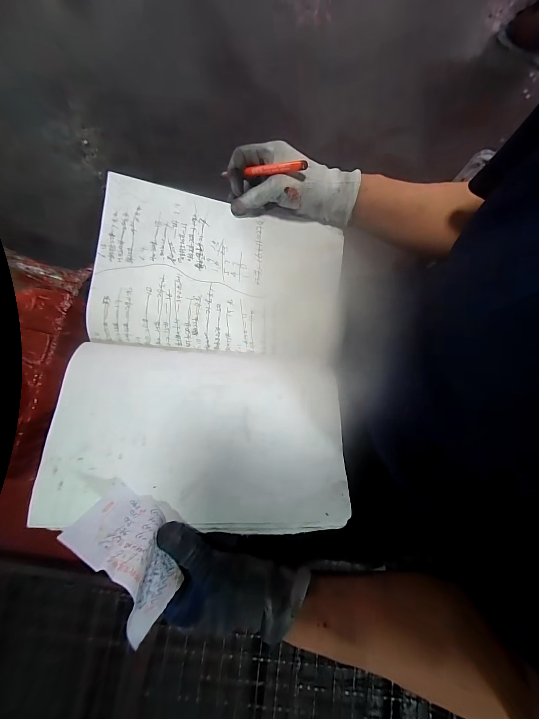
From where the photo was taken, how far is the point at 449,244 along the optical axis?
1.114ft

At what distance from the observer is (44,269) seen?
22.76 inches

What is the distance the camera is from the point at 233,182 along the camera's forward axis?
0.342 meters

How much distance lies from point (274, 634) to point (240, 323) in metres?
0.300

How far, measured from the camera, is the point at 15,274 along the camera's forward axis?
22.05 inches

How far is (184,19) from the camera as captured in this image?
1.016m

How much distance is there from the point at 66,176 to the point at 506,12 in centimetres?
153.0

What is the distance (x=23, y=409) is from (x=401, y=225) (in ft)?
2.161

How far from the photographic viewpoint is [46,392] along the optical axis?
524mm

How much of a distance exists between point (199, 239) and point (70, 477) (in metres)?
0.288

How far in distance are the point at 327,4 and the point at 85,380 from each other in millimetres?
1468

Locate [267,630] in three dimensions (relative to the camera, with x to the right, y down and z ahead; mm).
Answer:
(-2, 226, 239)

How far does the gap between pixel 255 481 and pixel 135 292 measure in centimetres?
25.2

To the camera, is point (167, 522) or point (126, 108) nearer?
point (167, 522)

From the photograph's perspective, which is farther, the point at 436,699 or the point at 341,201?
the point at 341,201

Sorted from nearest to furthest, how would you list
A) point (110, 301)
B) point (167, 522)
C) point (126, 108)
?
point (167, 522), point (110, 301), point (126, 108)

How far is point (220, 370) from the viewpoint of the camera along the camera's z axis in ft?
1.070

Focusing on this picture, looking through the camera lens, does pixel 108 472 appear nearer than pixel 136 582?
No

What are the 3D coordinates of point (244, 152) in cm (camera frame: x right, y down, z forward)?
(-3.0, -24.3, 33.7)

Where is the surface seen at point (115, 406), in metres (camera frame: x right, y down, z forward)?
(-0.157, 0.048, 0.293)

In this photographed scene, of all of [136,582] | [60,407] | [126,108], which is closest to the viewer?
[136,582]

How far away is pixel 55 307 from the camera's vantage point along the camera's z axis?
53.9 centimetres

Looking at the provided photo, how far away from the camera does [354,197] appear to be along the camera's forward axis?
0.331 meters
